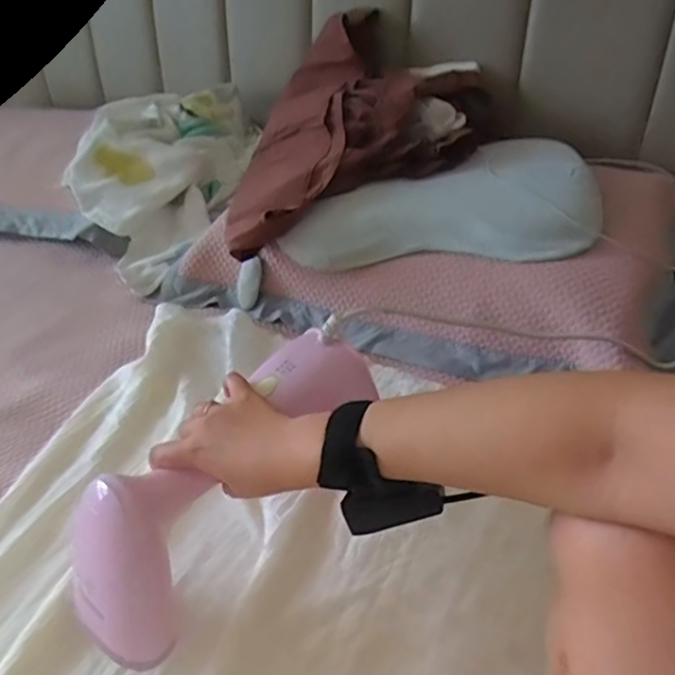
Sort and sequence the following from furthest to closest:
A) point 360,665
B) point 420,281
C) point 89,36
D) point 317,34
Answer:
point 89,36
point 317,34
point 420,281
point 360,665

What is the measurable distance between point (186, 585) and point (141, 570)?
10.0 centimetres

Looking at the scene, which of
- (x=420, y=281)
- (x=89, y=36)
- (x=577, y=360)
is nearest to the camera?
(x=577, y=360)

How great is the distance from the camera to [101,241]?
2.939ft

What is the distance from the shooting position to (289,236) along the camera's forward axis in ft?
2.413

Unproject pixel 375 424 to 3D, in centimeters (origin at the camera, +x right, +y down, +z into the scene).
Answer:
(2.4, 5.4, 36.8)

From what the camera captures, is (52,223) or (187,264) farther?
(52,223)

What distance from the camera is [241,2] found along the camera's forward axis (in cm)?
100.5

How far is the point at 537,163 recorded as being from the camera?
68.9 cm

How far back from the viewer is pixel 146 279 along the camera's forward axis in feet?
2.844

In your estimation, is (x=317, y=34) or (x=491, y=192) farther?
(x=317, y=34)

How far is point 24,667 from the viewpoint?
0.451m

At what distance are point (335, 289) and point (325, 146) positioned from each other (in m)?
0.194

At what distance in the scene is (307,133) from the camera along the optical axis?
0.806 metres

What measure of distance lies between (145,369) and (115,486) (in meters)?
0.288

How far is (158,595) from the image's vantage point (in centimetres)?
42.4

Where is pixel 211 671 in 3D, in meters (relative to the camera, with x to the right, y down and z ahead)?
(-0.093, 0.247, 0.440)

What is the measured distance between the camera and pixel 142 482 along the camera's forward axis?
43.0cm

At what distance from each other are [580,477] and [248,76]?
3.166ft

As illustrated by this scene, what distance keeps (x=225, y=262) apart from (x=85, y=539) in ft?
1.501

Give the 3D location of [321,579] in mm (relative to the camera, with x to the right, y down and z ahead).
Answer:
(-13, 207, 508)

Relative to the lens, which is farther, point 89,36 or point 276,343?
point 89,36

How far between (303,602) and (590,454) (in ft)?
0.965
